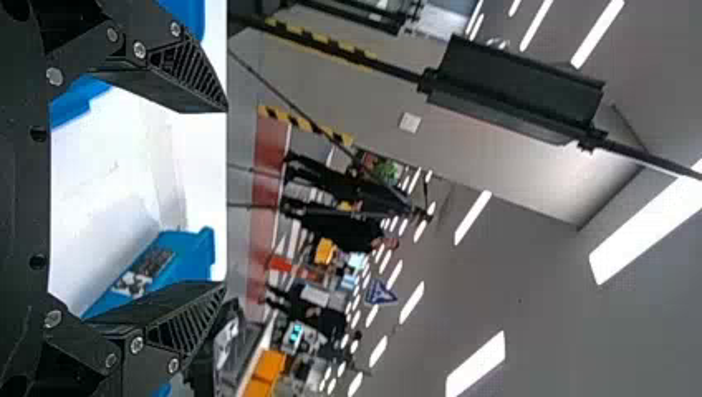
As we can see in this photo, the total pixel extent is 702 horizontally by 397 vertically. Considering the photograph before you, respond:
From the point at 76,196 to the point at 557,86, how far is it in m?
1.769

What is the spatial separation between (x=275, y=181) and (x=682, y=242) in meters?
3.514

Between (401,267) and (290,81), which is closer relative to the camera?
(290,81)

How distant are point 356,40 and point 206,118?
2181 millimetres

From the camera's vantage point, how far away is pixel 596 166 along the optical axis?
7.958ft

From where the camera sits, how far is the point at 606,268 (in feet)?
7.575

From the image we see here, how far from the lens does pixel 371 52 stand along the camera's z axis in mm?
2472

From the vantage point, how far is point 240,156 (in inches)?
113.55

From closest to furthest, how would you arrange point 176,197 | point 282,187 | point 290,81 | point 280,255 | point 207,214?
point 176,197, point 207,214, point 290,81, point 282,187, point 280,255

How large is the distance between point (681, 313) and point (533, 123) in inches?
48.82

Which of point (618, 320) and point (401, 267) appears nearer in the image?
point (618, 320)

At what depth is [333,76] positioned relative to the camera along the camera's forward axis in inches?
100.25

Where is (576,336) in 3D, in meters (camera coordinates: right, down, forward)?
(1.526, 0.947, 2.402)

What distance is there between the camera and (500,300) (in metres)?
3.596

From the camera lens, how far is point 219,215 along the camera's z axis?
826mm

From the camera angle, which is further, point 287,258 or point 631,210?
point 287,258

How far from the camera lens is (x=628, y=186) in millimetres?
2438

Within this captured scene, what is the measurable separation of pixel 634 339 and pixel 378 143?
1998 millimetres

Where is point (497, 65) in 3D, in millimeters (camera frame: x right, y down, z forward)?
(651, -589, 1589)

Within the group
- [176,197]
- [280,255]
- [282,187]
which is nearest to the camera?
[176,197]

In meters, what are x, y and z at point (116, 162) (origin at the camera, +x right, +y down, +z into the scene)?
(-0.289, -0.042, 0.438)

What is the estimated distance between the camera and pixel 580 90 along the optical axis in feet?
5.164

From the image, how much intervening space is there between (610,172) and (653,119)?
0.476m
